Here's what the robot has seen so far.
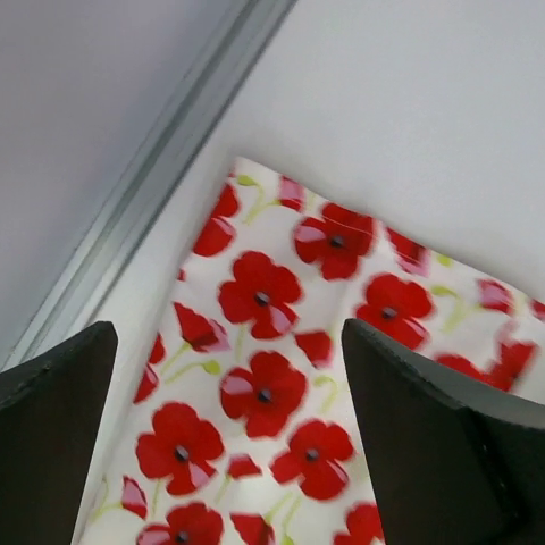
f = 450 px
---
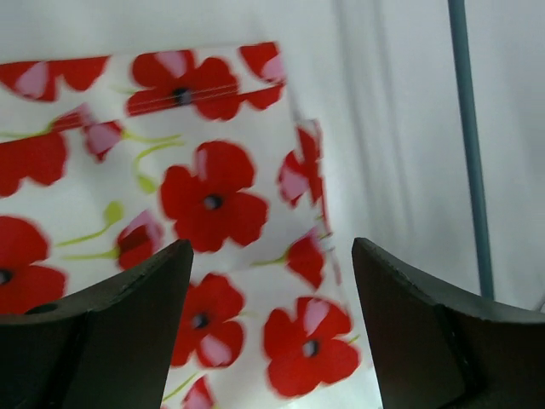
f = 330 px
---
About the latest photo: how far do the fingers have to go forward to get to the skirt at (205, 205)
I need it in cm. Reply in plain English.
The skirt at (205, 205) lies ahead of the gripper tips, along the gripper axis, by 5 centimeters.
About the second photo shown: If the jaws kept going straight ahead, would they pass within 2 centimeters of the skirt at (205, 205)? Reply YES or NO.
NO
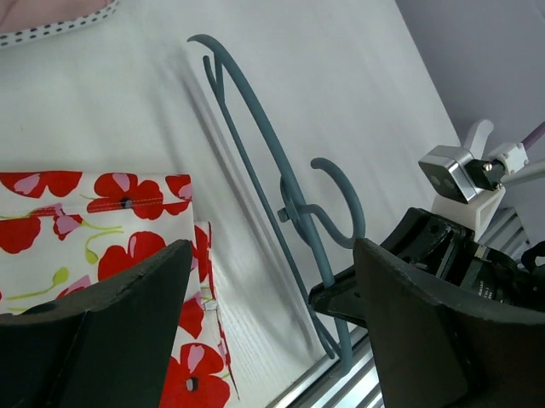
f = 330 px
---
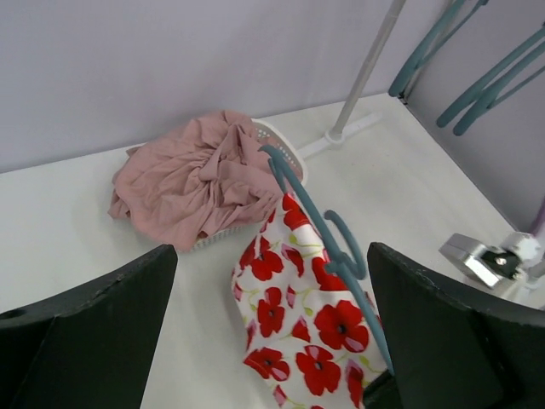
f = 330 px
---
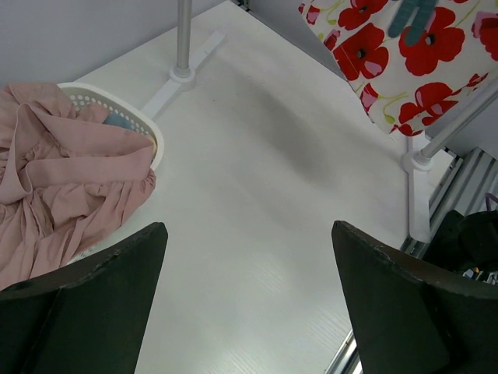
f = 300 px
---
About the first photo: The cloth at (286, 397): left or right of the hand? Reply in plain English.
To reach the cloth at (286, 397), the hand has to go right.
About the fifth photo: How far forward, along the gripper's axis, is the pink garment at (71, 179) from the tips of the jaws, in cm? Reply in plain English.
Looking down the gripper's axis, the fingertips are behind the pink garment at (71, 179) by 17 centimeters.
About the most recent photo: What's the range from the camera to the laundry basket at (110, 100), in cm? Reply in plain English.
The estimated depth of the laundry basket at (110, 100) from the camera is 50 centimeters.
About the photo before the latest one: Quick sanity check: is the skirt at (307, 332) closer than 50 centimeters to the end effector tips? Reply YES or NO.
YES
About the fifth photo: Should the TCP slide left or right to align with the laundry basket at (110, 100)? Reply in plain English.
With respect to the fingers, the laundry basket at (110, 100) is located on the left.
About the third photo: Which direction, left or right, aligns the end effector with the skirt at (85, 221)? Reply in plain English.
With the gripper as reference, the skirt at (85, 221) sits to the left.
